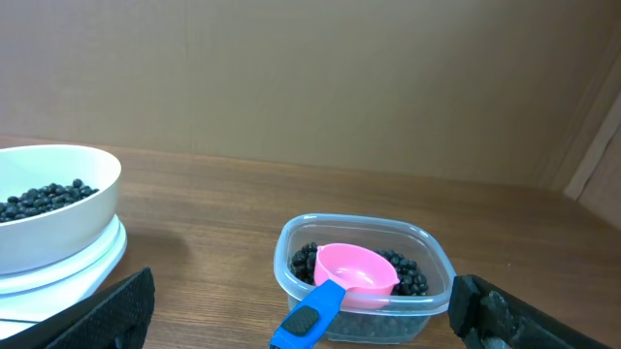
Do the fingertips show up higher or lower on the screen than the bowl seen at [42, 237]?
lower
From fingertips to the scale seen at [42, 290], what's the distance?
30.2 centimeters
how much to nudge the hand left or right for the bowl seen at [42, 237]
21.8 centimeters to the left
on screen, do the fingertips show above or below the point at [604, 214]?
below
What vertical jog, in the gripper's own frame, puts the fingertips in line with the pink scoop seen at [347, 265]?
14.0 centimeters down
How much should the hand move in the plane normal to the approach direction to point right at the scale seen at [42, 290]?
23.5 centimeters to the left, 13.6 centimeters down
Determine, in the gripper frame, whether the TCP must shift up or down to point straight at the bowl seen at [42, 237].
down
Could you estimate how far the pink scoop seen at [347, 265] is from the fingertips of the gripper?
22.6 centimeters
